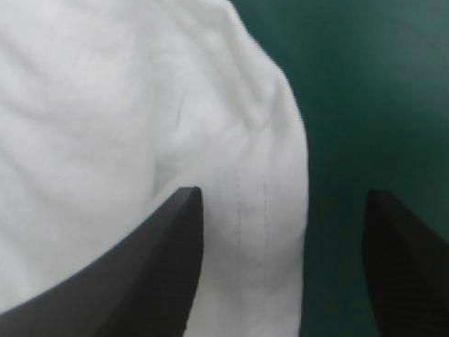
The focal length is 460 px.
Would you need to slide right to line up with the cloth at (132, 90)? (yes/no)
no
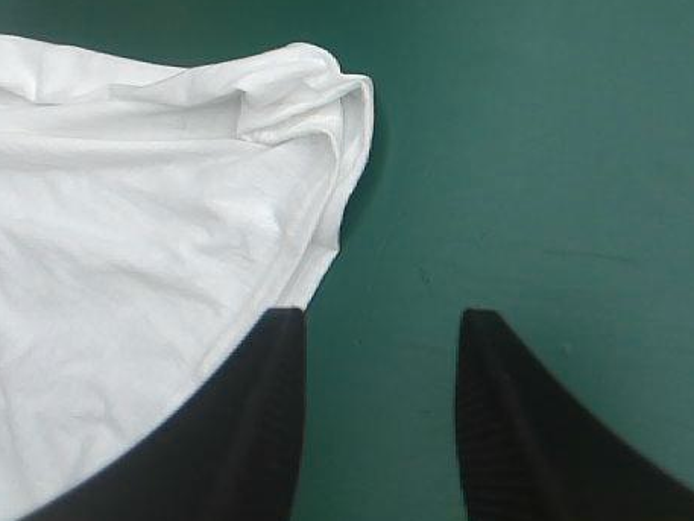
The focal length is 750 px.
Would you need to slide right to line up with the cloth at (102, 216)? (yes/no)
no
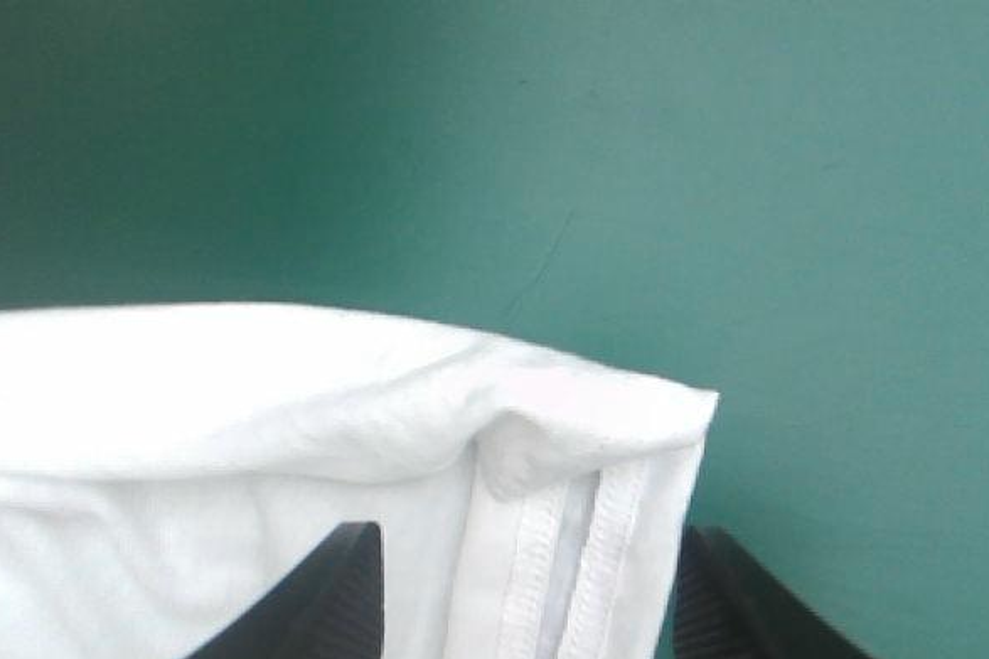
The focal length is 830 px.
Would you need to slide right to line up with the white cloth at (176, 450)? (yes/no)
no
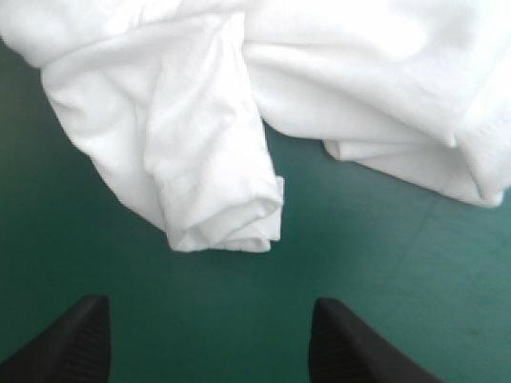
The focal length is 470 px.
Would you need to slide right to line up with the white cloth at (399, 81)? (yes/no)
yes
